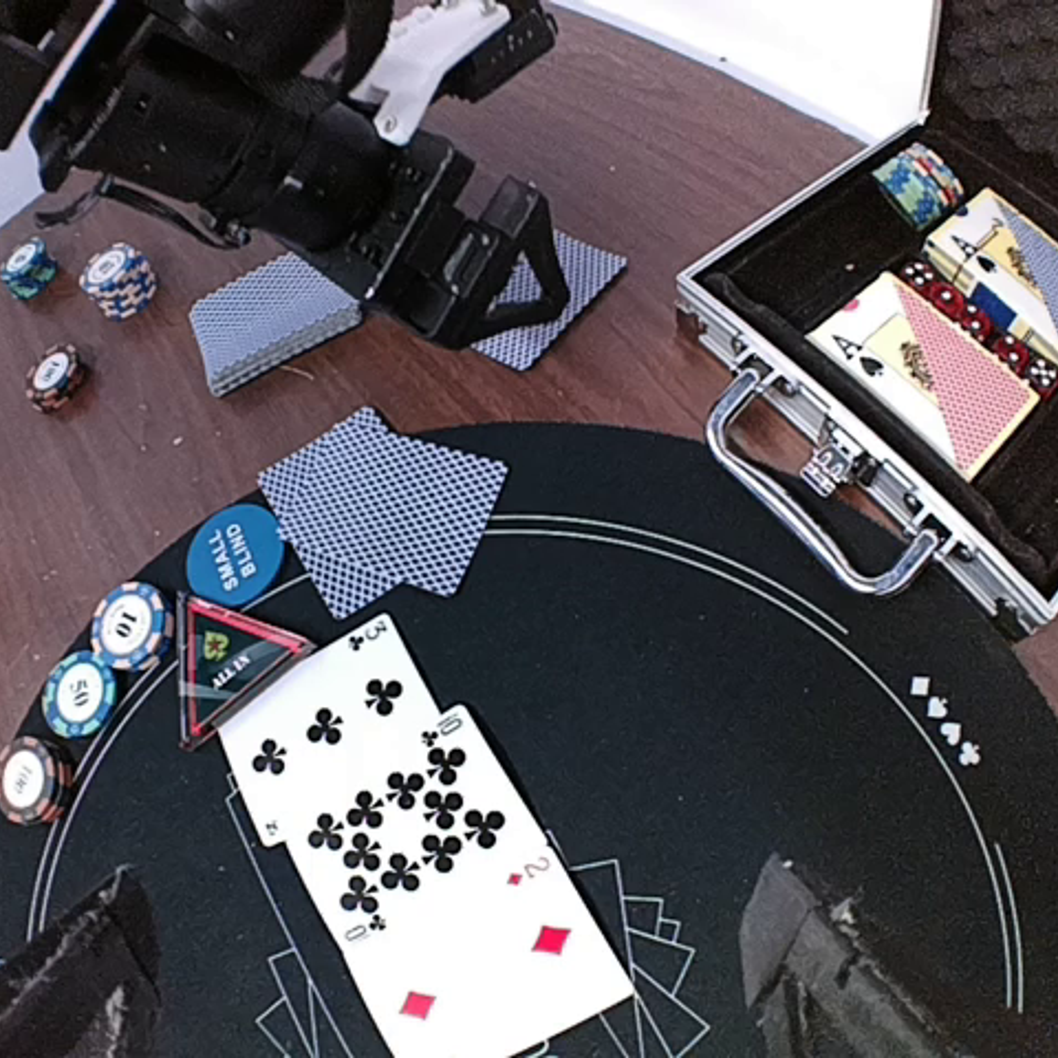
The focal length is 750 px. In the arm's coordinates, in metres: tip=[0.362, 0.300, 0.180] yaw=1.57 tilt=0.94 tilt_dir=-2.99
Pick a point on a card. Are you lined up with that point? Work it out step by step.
Card: at (358, 695)
Where the gripper would land if lowered straight down: (551, 909)
Offset right in the picture ≈ -0.069 m
Offset up in the picture ≈ 0.082 m
Picture right, in the arm's axes = (cos(yaw), sin(yaw)) = (cos(1.57), sin(1.57)) = (0.001, 1.000)
Picture up, in the arm's axes = (-sin(yaw), cos(yaw)) = (-1.000, 0.001)
Move = offset right * picture right + offset up * picture up = -0.069 * (0.001, 1.000) + 0.082 * (-1.000, 0.001) = (-0.082, -0.069) m
Goal = tip + move = (0.362, 0.300) + (-0.082, -0.069) = (0.280, 0.231) m
Distance to move = sqrt((-0.082)^2 + (-0.069)^2) = 0.107 m
Lined up (within 0.02 m)? 0.107 >= 0.02, so no
